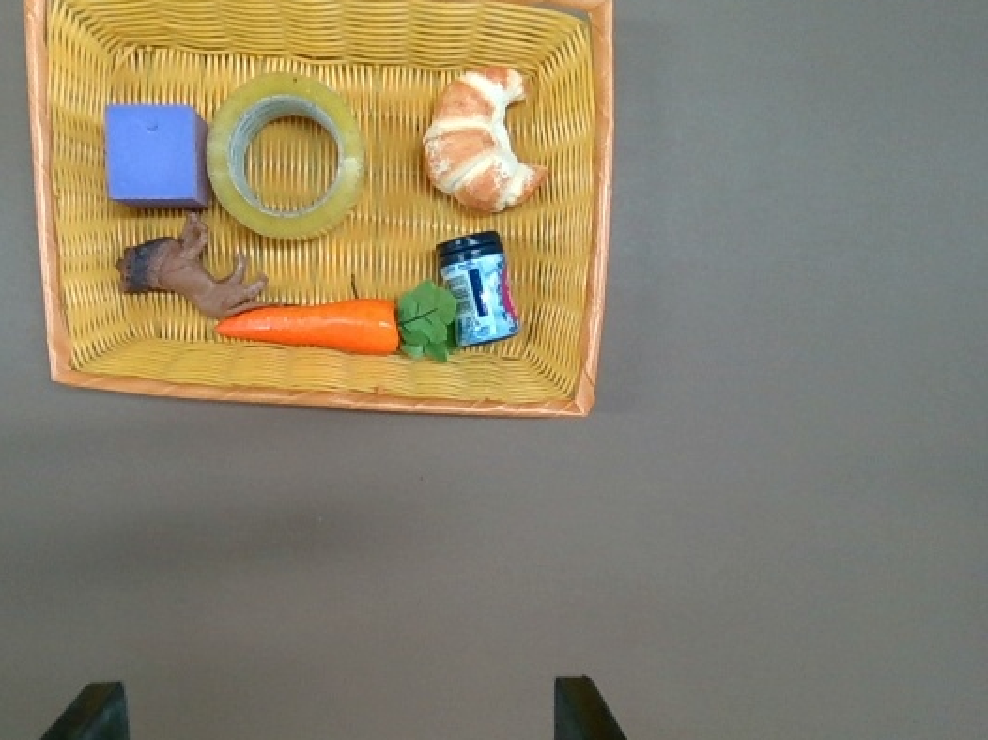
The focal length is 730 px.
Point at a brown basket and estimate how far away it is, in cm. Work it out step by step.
Position in the image: (113, 36)
Edges: (36, 179), (608, 201)
Size in the image = sqrt((608 - 36)^2 + (201 - 179)^2) = 572 px
Physical size ≈ 39.4 cm
Distance from the camera = focal length * physical size / size in the image = 730 * 39.4 / 572 = 50.3 cm
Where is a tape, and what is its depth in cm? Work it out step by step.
Position in the image: (277, 94)
Edges: (286, 74), (286, 237)
Size in the image = 237 - 74 = 163 px
Physical size ≈ 11.1 cm
Distance from the camera = focal length * physical size / size in the image = 730 * 11.1 / 163 = 49.7 cm
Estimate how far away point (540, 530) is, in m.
0.595
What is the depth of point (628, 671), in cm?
61.4
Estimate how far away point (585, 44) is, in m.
0.495
